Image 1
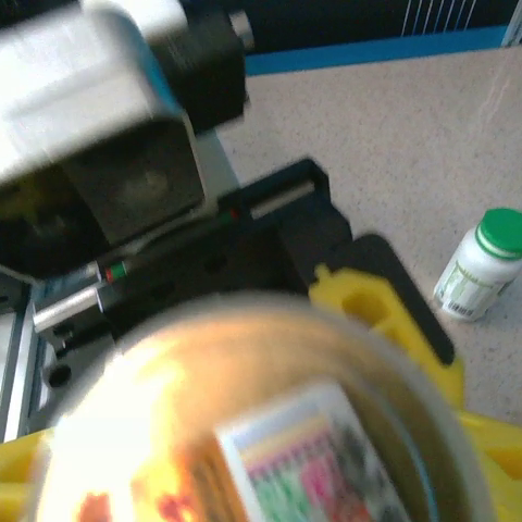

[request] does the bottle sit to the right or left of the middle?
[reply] right
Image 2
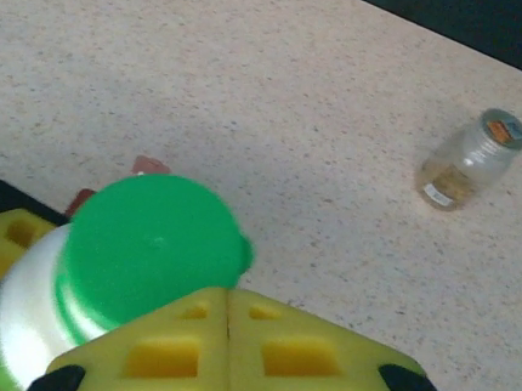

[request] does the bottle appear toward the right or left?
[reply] right
